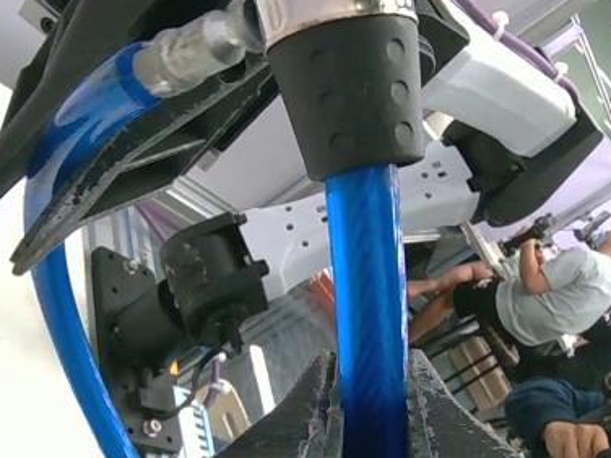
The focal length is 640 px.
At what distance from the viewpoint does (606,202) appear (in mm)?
3673

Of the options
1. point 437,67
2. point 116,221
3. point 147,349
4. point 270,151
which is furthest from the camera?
point 270,151

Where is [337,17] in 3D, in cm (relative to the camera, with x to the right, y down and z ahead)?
(0.5, -3.2, 9.9)

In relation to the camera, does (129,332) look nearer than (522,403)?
Yes

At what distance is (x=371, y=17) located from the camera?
99 millimetres

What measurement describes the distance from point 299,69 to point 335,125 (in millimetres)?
11

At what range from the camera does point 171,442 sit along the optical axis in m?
0.528

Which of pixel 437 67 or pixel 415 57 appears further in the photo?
pixel 437 67

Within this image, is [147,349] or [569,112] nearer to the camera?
[569,112]

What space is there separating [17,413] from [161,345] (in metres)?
0.127

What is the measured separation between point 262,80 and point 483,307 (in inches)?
118.13

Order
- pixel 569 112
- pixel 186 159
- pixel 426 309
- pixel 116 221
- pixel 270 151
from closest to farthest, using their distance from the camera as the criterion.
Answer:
pixel 186 159, pixel 569 112, pixel 116 221, pixel 270 151, pixel 426 309

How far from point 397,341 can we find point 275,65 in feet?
0.161

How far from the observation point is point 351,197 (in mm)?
102

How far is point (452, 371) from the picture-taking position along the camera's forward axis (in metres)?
3.388

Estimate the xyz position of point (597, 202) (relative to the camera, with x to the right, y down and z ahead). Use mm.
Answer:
(1732, -165, 3648)

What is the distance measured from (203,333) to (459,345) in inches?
120.65

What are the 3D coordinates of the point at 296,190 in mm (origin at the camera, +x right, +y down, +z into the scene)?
(-11, -52, 908)

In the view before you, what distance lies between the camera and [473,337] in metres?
3.197

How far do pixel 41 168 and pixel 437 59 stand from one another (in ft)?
0.742

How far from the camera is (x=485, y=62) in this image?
371mm

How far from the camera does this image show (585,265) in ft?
8.547

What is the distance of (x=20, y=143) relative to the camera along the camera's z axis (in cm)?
17.2
